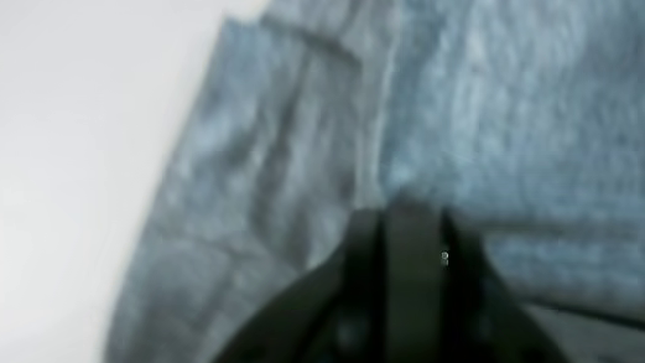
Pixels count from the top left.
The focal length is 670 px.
sensor-to-surface at column 25, row 103 distance (centimeters) = 17
the surface at column 494, row 67 camera range (centimeters) = 15
range to the surface at column 239, row 165 (centimeters) = 16
the surface at column 568, row 234 observed depth (centimeters) = 15
the surface at column 306, row 34 to the surface at column 239, row 165 dist (centimeters) = 3
the surface at column 305, row 238 depth value (centimeters) = 16
closer one (the surface at column 306, row 34, the surface at column 493, row 317) = surface at column 493, row 317
